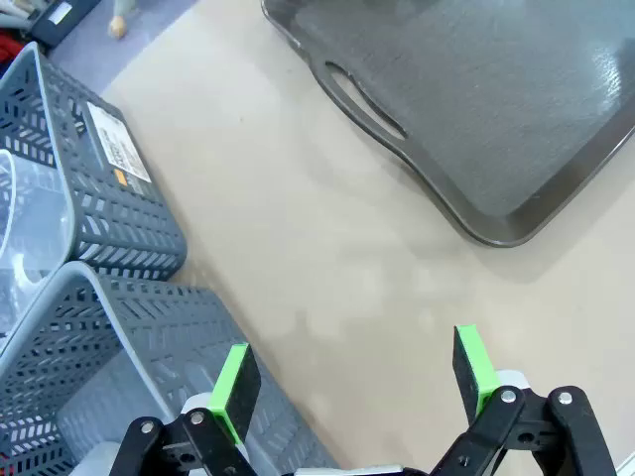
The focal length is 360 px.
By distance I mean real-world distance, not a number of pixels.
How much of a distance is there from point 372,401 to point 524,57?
0.939 feet

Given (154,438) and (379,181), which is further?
(379,181)

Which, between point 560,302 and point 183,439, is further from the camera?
point 560,302

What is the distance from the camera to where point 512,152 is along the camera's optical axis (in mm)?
224

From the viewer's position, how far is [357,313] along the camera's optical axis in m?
0.243

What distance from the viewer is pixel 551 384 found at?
20.6 cm

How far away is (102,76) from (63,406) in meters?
1.889

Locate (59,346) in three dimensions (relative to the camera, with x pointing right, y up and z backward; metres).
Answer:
(-0.186, -0.073, -0.202)

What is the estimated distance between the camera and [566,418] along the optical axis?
0.230 ft

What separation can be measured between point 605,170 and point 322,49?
24.3 centimetres

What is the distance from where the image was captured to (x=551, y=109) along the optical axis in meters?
0.218

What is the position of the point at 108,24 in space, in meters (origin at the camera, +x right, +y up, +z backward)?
(-1.286, 1.336, -1.627)

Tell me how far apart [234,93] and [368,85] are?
0.114 metres

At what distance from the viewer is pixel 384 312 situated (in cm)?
23.9

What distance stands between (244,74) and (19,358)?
0.934ft

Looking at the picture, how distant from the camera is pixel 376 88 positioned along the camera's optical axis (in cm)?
25.1

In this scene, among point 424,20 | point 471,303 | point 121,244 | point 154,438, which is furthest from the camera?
point 424,20

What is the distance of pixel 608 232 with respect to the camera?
205 mm

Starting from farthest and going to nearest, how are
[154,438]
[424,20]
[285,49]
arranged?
[285,49], [424,20], [154,438]

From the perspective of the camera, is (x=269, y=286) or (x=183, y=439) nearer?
(x=183, y=439)

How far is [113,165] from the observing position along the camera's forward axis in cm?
23.0

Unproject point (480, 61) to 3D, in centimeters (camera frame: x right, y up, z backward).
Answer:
(12.3, 14.0, -23.4)

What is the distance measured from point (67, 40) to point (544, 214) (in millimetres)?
2784
